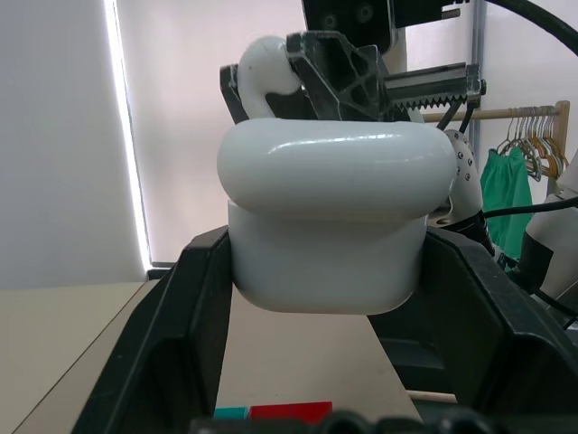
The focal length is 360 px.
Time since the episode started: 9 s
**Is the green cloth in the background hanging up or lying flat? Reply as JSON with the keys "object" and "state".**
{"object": "green cloth", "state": "hanging"}

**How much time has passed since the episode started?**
9 seconds

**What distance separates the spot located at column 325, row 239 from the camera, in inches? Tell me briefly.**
3.3 inches.

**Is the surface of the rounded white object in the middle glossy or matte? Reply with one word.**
Glossy

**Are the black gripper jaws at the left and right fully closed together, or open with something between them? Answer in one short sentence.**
The jaws are open with a white object between them.

